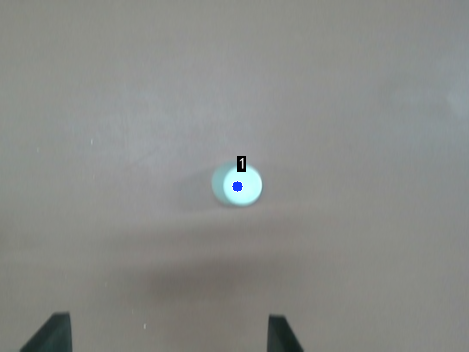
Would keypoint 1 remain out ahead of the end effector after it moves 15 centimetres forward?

Yes

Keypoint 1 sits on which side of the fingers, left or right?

Right

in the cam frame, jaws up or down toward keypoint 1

Up

